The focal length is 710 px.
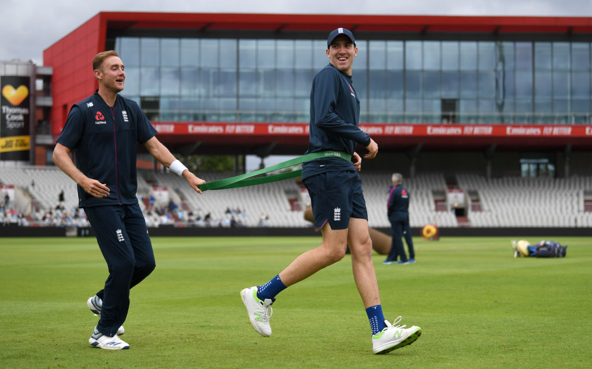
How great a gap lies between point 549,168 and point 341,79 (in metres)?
56.9

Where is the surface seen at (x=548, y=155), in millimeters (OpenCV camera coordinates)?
(20822, -2433, 58906)

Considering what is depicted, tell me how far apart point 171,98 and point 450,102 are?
21.4 metres

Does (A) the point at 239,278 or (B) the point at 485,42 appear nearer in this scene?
(A) the point at 239,278

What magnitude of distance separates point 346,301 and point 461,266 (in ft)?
25.2

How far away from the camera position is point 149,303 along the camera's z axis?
30.0 feet

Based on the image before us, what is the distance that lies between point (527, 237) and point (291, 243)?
18116 millimetres

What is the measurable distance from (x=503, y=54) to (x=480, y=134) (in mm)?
7814

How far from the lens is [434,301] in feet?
30.5

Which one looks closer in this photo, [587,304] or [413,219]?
[587,304]

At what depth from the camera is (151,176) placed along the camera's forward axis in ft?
176

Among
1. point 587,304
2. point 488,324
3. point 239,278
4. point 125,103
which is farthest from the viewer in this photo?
point 239,278

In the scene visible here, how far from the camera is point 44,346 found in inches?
229

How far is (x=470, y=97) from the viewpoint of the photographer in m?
55.2

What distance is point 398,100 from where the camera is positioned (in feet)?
181

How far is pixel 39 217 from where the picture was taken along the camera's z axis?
44.2 meters

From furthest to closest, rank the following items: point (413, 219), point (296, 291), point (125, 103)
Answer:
point (413, 219)
point (296, 291)
point (125, 103)

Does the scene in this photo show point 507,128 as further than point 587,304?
Yes

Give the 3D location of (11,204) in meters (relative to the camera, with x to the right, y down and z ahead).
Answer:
(-18.18, 1.26, 45.69)

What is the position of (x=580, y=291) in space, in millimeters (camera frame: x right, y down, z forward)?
(4150, 1559, 10406)

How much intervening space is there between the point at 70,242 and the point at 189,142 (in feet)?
76.0

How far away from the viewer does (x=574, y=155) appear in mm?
59344

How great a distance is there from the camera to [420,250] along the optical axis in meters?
24.8
